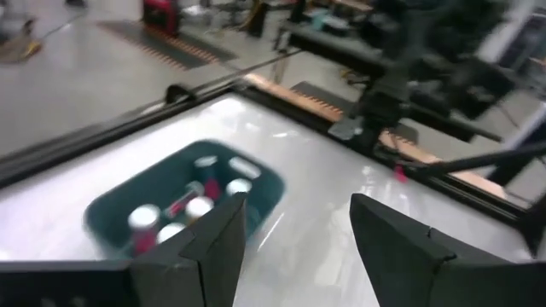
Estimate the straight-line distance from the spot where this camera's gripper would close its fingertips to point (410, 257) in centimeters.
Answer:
4.9

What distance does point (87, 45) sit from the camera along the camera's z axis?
262.5 centimetres

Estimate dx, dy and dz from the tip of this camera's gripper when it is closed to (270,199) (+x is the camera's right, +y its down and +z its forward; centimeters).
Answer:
(-1.8, 4.2, 27.4)

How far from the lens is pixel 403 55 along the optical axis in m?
0.32

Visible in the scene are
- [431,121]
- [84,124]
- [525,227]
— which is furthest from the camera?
[84,124]

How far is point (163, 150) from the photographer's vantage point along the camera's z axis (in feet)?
1.55

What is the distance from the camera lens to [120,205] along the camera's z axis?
29.7 centimetres

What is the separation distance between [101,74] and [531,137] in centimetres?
294.5

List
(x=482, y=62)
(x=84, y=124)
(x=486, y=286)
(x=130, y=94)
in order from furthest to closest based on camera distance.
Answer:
(x=130, y=94), (x=84, y=124), (x=482, y=62), (x=486, y=286)

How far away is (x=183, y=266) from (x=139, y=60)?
3.06m

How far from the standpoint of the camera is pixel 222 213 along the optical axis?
0.08 m

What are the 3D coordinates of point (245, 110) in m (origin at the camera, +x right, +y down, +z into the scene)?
(-0.072, -0.109, 0.659)

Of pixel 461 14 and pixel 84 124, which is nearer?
pixel 461 14

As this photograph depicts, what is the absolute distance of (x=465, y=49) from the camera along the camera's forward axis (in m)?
0.32

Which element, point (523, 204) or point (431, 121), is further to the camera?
point (431, 121)

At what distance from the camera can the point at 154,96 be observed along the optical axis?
87.29 inches

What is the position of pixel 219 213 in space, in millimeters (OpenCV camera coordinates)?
(-17, 18, 84)

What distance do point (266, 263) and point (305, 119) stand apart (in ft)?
1.34

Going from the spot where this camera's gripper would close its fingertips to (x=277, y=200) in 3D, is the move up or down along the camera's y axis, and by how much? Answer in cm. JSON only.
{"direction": "down", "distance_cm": 3.8}

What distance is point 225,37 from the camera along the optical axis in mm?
3907

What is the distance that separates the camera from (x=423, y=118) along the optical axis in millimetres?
844

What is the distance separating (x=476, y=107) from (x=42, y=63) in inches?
113.86

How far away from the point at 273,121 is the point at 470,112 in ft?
1.32

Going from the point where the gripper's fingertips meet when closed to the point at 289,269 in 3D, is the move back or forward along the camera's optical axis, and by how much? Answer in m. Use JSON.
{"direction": "forward", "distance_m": 0.243}

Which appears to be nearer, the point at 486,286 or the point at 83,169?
the point at 486,286

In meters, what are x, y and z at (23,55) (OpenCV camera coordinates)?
(-2.018, -0.810, 2.192)

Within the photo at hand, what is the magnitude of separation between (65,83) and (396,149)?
7.805 feet
